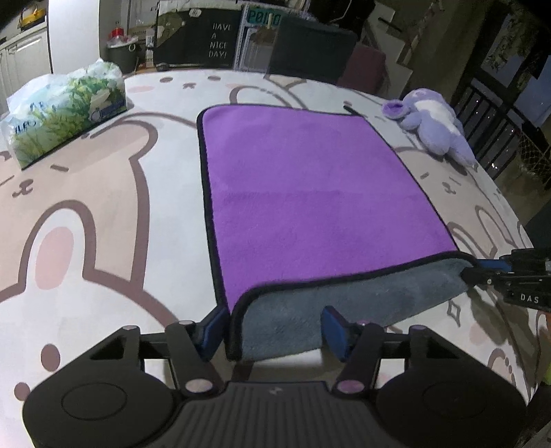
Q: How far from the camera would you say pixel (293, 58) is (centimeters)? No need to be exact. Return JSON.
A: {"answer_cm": 89}
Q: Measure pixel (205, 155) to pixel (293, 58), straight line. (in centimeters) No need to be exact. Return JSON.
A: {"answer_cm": 98}
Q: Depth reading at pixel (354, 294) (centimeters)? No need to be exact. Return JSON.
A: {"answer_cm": 19}
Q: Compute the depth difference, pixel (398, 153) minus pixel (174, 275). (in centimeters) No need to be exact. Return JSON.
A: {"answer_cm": 19}
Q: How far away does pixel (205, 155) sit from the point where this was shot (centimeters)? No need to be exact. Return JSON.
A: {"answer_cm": 25}
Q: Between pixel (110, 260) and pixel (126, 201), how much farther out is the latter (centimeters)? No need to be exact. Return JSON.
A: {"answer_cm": 3}
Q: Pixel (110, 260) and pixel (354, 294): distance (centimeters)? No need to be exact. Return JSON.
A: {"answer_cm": 19}
